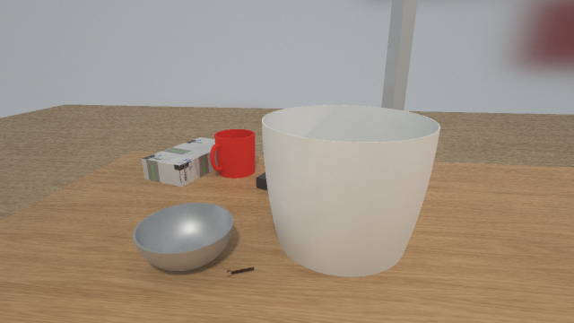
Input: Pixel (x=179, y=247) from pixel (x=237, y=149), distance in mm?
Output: 289
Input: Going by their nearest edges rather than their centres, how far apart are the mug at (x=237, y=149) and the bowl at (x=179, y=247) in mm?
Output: 213
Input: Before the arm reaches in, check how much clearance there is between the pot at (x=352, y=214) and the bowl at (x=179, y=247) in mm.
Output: 57
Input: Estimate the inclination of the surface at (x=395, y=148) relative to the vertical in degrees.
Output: 1
